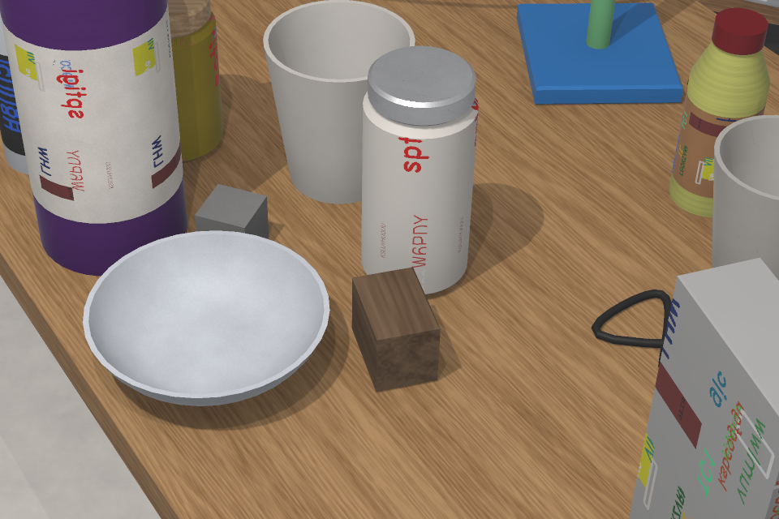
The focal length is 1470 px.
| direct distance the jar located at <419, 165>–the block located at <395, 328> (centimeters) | 8.8 |
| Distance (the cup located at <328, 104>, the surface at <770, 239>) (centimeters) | 26.1 |
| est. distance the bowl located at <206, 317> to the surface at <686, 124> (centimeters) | 30.8 |
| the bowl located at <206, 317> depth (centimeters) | 82.5 |
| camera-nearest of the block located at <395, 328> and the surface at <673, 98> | block located at <395, 328> |
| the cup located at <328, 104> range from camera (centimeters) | 84.8 |
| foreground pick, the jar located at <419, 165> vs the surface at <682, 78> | jar located at <419, 165> |
